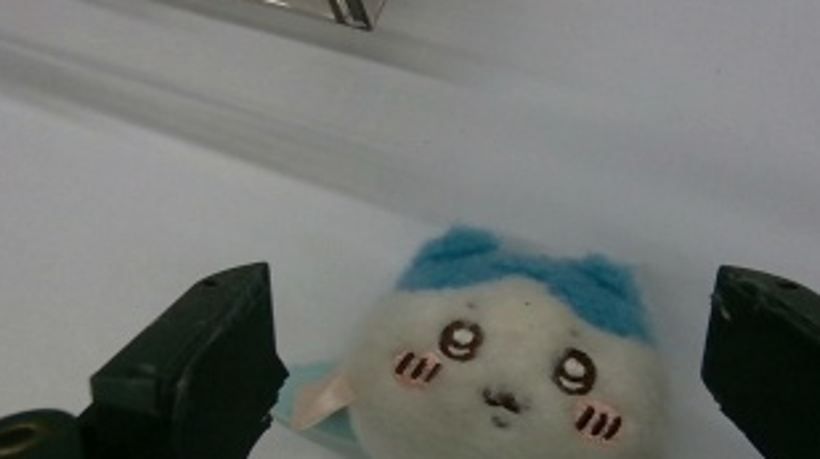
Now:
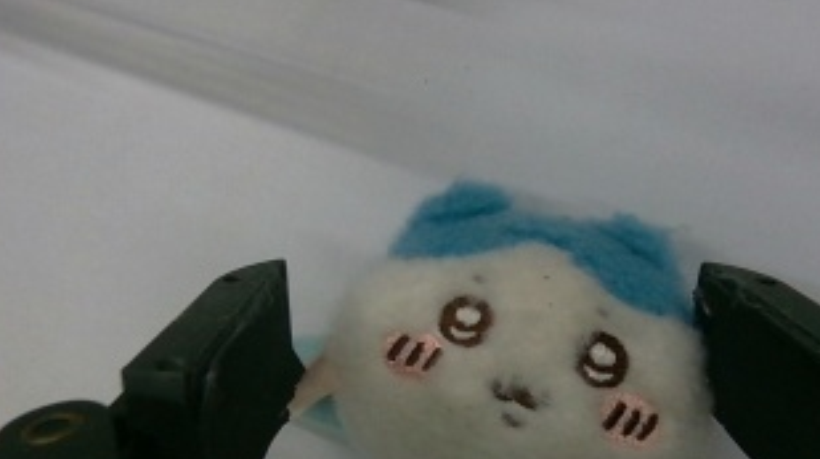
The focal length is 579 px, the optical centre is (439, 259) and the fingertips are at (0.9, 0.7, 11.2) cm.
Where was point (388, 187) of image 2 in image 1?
[394, 231]
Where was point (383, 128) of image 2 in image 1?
[389, 181]
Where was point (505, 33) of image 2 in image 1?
[496, 102]
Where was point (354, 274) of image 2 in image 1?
[366, 303]
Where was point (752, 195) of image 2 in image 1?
[704, 238]
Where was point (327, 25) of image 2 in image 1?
[340, 93]
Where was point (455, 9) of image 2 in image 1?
[453, 82]
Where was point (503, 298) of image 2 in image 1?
[492, 321]
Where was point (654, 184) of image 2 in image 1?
[622, 229]
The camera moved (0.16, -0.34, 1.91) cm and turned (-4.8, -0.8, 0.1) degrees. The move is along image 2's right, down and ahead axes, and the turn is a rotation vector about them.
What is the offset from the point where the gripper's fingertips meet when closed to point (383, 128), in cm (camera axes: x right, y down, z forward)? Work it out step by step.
In image 1: (389, 181)
Lens distortion: small, but the shift is too small to rely on once the turn is undone
Depth by eye: about 13.3 cm
Right of the camera = (x - centre x) * depth / focal length = (383 - 439) * 13.3 / 579 = -1.3 cm
Down from the camera = (y - centre y) * depth / focal length = (128 - 259) * 13.3 / 579 = -3.0 cm
Offset = (right, down, depth) - fingertips = (-1.3, -3.0, 13.3) - (0.9, 0.7, 11.2) = (-2.2, -3.7, 2.1) cm
Between the fingers? no
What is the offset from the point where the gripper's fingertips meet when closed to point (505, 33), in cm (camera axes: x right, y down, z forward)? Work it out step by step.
In image 1: (496, 102)
Lens distortion: small, but the shift is too small to rely on once the turn is undone
Depth by eye: about 13.5 cm
Right of the camera = (x - centre x) * depth / focal length = (505 - 439) * 13.5 / 579 = 1.5 cm
Down from the camera = (y - centre y) * depth / focal length = (33 - 259) * 13.5 / 579 = -5.3 cm
Offset = (right, down, depth) - fingertips = (1.5, -5.3, 13.5) - (0.9, 0.7, 11.2) = (0.6, -6.0, 2.3) cm
Between the fingers? no
